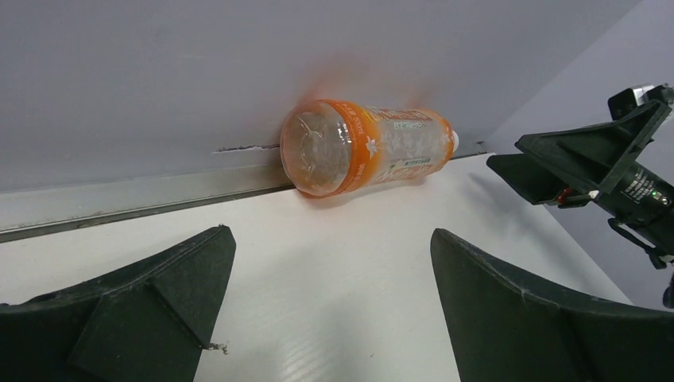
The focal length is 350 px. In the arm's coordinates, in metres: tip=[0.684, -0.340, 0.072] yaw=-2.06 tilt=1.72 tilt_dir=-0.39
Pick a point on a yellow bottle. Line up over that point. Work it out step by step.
Yellow bottle: pixel (354, 146)
Where the gripper would land: (275, 295)
Error right in the image ~ 0.012 m
Error up in the image ~ 0.077 m
Image right, in the arm's axes = (cos(yaw), sin(yaw)) = (cos(-2.06), sin(-2.06)) = (-0.470, -0.883)
Image up, in the arm's axes = (-sin(yaw), cos(yaw)) = (0.883, -0.470)
Move = error right * image right + error up * image up = 0.012 * (-0.470, -0.883) + 0.077 * (0.883, -0.470) = (0.062, -0.047) m
Target = tip + move = (0.684, -0.340) + (0.062, -0.047) = (0.746, -0.387) m
Distance to move = sqrt(0.062**2 + (-0.047)**2) = 0.078 m
Lined up already (within 0.02 m)? 0.078 >= 0.02, so no
